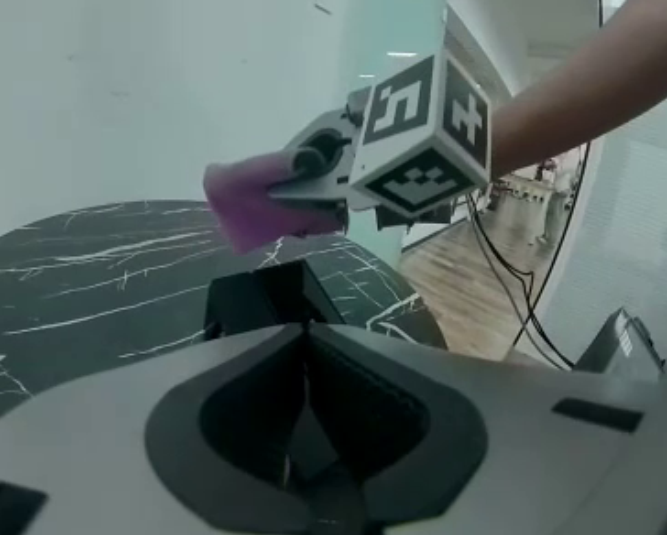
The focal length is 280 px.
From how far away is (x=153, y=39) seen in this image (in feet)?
1.430

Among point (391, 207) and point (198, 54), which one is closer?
point (391, 207)

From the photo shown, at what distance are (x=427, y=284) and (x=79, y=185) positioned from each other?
1817mm

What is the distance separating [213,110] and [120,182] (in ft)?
1.060

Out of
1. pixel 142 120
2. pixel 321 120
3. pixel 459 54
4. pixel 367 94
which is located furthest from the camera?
pixel 459 54

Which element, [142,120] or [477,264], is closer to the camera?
[142,120]

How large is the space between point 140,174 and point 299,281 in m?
0.580

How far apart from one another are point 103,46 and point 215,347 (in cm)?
75.2

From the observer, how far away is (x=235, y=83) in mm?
646

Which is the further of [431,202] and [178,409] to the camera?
[431,202]

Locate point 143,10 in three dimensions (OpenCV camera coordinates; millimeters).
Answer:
(-454, -591, 379)

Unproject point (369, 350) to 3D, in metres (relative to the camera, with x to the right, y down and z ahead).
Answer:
(0.012, 0.027, 0.093)

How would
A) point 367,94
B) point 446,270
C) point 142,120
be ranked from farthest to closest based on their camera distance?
point 446,270, point 142,120, point 367,94

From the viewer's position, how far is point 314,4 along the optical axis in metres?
0.679

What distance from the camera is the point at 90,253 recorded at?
37.8 cm

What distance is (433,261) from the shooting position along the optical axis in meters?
2.121

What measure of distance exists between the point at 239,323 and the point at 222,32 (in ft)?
2.565

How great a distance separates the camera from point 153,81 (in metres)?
0.492

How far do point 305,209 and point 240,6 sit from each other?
2.514 feet

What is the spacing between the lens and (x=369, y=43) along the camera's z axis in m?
0.919

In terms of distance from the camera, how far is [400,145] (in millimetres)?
137

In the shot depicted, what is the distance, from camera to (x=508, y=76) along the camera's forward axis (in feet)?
10.101

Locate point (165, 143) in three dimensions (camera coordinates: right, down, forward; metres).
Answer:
(-0.439, -0.306, 0.591)
